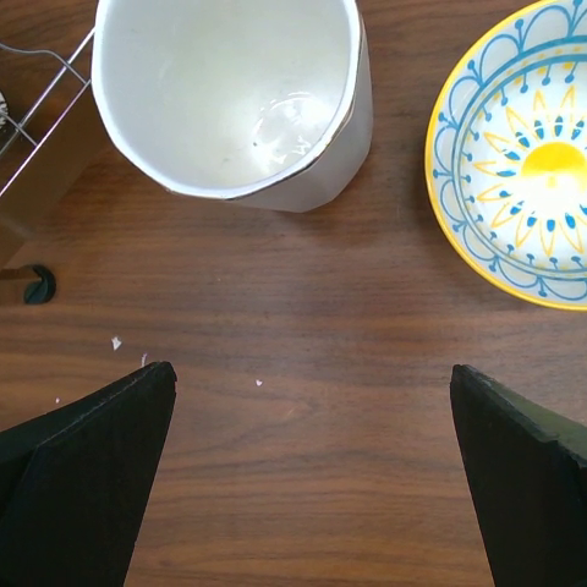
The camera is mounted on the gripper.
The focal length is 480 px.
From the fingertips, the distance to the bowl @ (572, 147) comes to 16.7 cm.
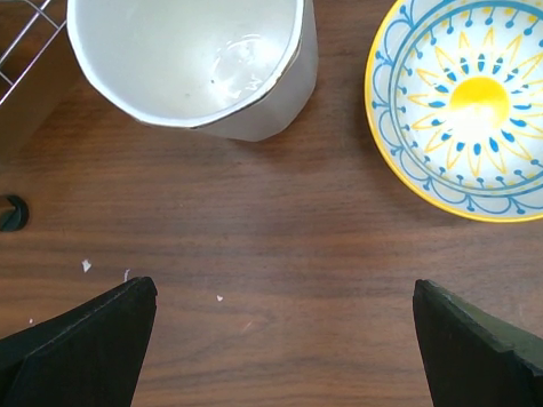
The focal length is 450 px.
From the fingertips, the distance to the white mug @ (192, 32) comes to 14.8 cm.
